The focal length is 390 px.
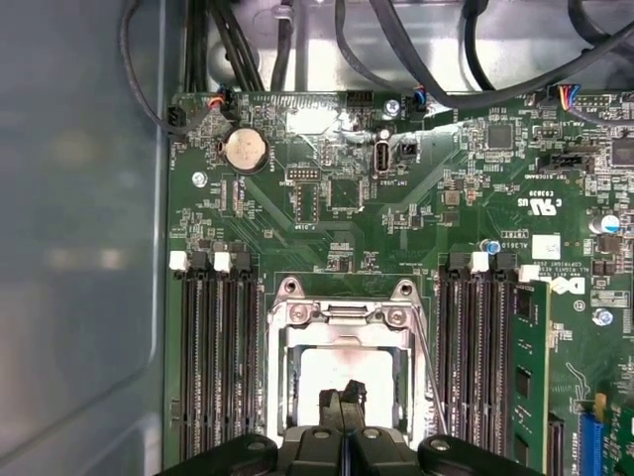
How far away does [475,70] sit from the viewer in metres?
0.194

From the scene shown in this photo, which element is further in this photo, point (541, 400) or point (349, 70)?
point (349, 70)

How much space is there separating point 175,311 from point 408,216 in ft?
0.405

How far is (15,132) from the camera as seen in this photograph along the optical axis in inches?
4.23

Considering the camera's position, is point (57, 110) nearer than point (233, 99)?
Yes

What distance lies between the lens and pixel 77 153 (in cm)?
13.3

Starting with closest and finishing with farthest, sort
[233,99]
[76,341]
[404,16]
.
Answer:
[76,341]
[233,99]
[404,16]

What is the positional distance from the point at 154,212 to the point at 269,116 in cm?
7.3

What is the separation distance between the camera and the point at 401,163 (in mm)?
191

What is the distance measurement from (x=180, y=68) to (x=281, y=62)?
0.178ft

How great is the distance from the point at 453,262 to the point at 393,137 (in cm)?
6.7

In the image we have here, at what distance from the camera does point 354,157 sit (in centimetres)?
19.2

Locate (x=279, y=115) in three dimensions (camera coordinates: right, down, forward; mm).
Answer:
(-18, -63, 194)

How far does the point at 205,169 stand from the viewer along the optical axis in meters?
0.196

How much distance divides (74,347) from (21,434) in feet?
0.096

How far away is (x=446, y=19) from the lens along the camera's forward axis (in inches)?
8.03

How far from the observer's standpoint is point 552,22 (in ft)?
0.658

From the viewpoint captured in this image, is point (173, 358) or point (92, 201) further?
point (173, 358)

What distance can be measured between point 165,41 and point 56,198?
112mm

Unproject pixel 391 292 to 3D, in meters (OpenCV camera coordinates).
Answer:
(0.037, 0.024, 0.190)

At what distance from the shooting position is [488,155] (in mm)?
188

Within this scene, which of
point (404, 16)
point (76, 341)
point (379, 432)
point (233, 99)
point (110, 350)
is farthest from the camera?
point (404, 16)

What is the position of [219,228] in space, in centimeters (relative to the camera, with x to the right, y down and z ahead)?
(-4.8, -0.7, 19.6)
